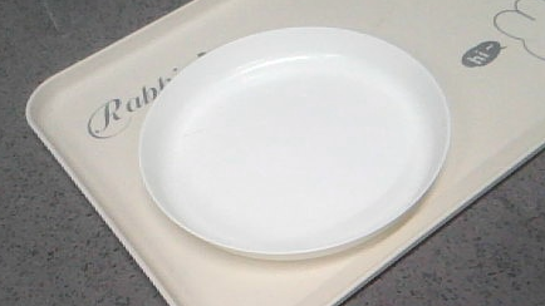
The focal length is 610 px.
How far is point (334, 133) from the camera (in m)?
0.378
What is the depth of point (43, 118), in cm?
41.4
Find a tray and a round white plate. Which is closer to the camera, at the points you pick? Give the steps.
Tray: pixel (491, 21), depth ≈ 42.4 cm
Round white plate: pixel (295, 138), depth ≈ 37.9 cm
Comparison: 37.9 < 42.4
Closer: round white plate
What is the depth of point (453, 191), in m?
0.344
